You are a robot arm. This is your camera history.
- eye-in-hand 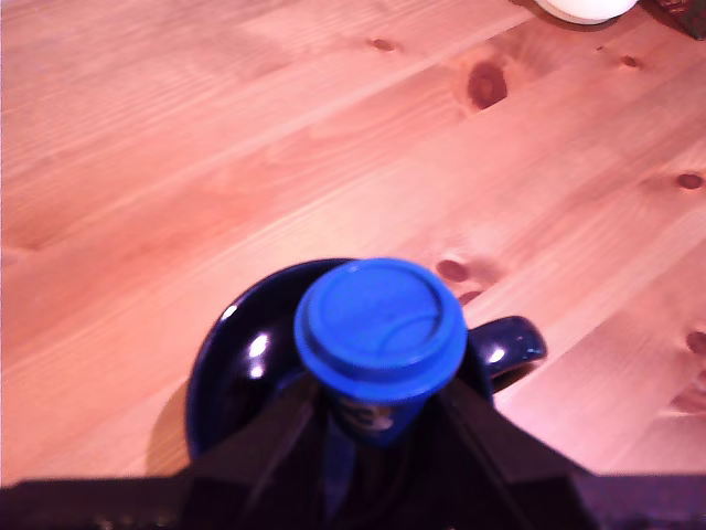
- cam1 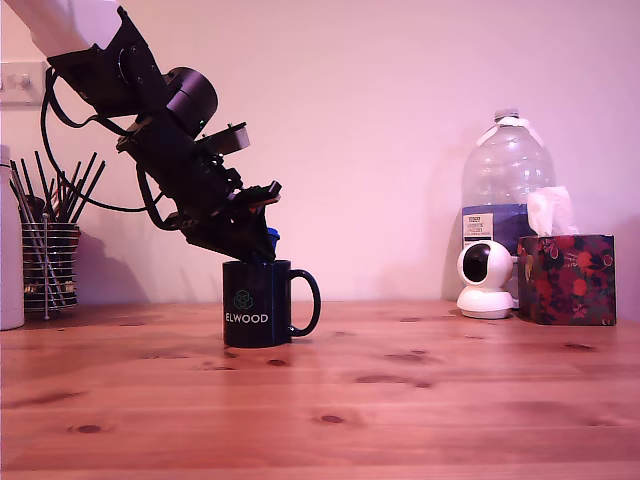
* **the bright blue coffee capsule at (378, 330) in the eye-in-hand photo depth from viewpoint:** 9.2 centimetres.
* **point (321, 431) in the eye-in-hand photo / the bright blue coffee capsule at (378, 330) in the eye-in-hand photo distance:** 4.0 centimetres.
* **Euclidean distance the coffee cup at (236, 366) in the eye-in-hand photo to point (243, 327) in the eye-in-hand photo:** 1.4 centimetres.
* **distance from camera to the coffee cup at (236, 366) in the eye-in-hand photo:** 14.9 centimetres.
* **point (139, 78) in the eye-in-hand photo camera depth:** 29.5 centimetres.
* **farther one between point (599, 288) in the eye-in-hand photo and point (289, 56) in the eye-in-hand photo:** Point (289, 56) in the eye-in-hand photo.
